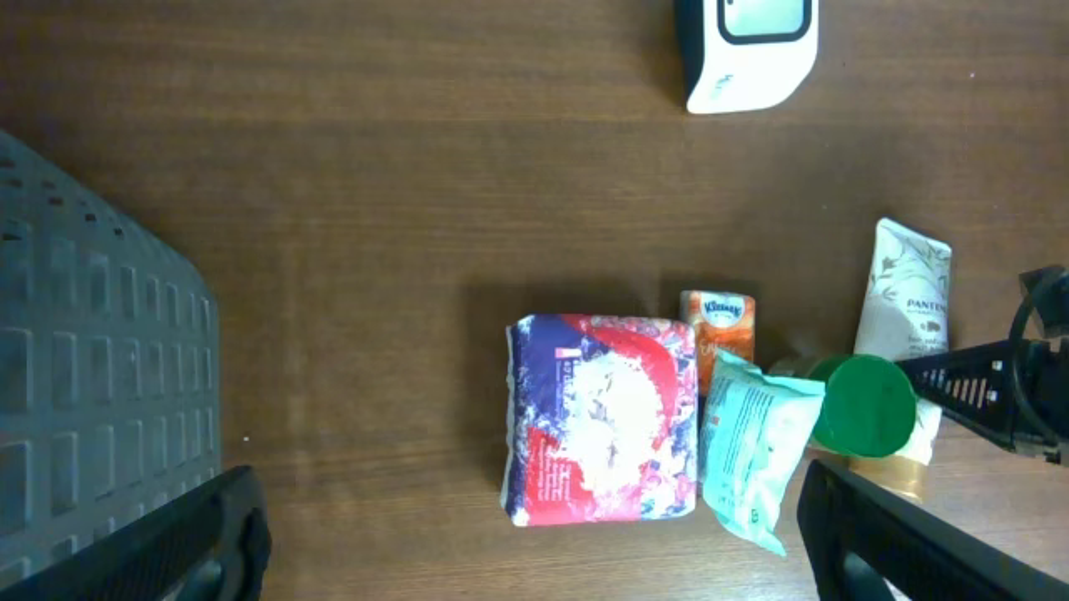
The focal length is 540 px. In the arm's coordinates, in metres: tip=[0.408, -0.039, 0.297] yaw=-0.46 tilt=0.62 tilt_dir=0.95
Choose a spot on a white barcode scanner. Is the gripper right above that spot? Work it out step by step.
White barcode scanner: at (747, 39)
Going straight down, the gripper lands at: (486, 411)
Offset right in the picture ≈ 0.178 m
Offset up in the picture ≈ 0.268 m
Picture right, in the arm's axes = (cos(yaw), sin(yaw)) = (cos(-0.46), sin(-0.46)) = (0.896, -0.444)
Picture up, in the arm's axes = (-sin(yaw), cos(yaw)) = (0.444, 0.896)
Move = offset right * picture right + offset up * picture up = 0.178 * (0.896, -0.444) + 0.268 * (0.444, 0.896) = (0.278, 0.161) m
Goal = tip + move = (0.408, -0.039) + (0.278, 0.161) = (0.686, 0.122) m
Distance to move = sqrt(0.278^2 + 0.161^2) = 0.321 m
Lined up (within 0.02 m)? 0.321 >= 0.02, so no
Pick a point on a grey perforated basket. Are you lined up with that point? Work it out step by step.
Grey perforated basket: at (109, 323)
Going straight down, the gripper lands at: (486, 411)
Offset right in the picture ≈ -0.175 m
Offset up in the picture ≈ 0.044 m
Picture right, in the arm's axes = (cos(yaw), sin(yaw)) = (cos(-0.46), sin(-0.46)) = (0.896, -0.444)
Picture up, in the arm's axes = (-sin(yaw), cos(yaw)) = (0.444, 0.896)
Move = offset right * picture right + offset up * picture up = -0.175 * (0.896, -0.444) + 0.044 * (0.444, 0.896) = (-0.137, 0.117) m
Goal = tip + move = (0.408, -0.039) + (-0.137, 0.117) = (0.271, 0.078) m
Distance to move = sqrt((-0.137)^2 + 0.117^2) = 0.180 m
Lined up (within 0.02 m)? 0.180 >= 0.02, so no
